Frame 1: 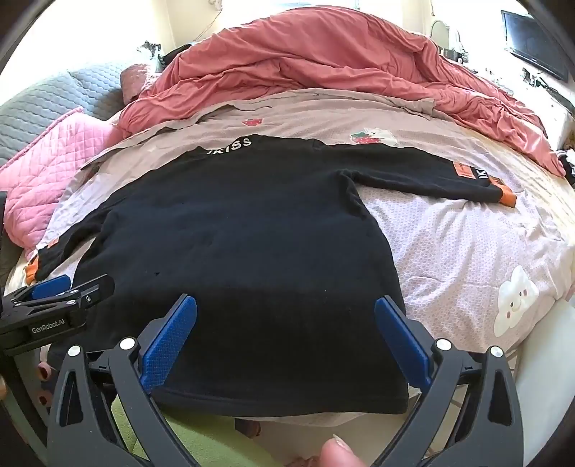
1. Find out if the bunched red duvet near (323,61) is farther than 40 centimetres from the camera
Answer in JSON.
{"answer": true}
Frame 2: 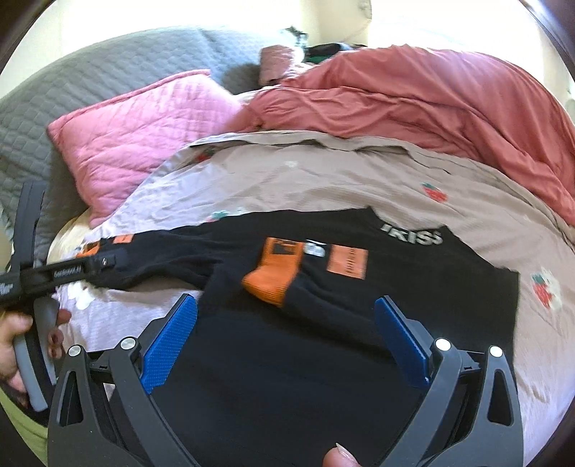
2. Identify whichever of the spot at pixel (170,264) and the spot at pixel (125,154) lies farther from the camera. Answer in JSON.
{"answer": "spot at pixel (125,154)"}
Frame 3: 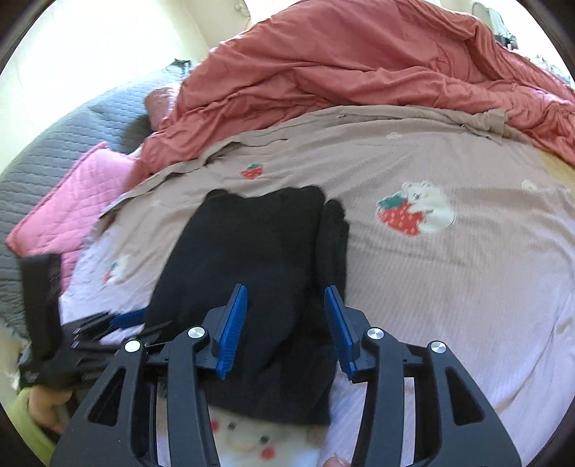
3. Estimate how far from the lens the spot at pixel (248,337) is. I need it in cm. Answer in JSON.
{"answer_cm": 14.8}
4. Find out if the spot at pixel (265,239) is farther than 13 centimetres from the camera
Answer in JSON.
{"answer": true}
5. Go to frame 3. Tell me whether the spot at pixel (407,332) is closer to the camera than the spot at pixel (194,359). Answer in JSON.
{"answer": false}
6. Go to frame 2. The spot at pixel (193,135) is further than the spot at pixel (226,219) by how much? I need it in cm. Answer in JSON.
{"answer_cm": 27.1}
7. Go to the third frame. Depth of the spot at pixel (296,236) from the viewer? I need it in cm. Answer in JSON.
{"answer_cm": 19.9}
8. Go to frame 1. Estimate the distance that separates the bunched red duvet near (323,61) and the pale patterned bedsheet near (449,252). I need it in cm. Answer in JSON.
{"answer_cm": 69.2}
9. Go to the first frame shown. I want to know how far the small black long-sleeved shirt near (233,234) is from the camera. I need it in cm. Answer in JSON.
{"answer_cm": 24.1}
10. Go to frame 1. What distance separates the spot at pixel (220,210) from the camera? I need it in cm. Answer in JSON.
{"answer_cm": 27.9}
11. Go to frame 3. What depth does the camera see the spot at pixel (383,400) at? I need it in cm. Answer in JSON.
{"answer_cm": 4.4}
